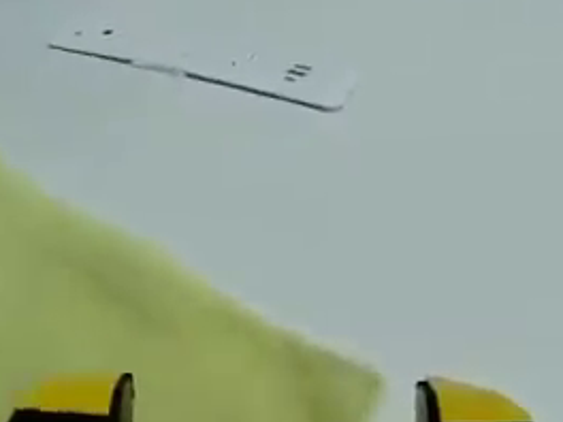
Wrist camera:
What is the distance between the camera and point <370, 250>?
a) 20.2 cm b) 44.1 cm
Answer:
a
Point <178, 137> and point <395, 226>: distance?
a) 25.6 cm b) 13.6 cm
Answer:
b
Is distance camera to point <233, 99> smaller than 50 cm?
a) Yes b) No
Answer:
a
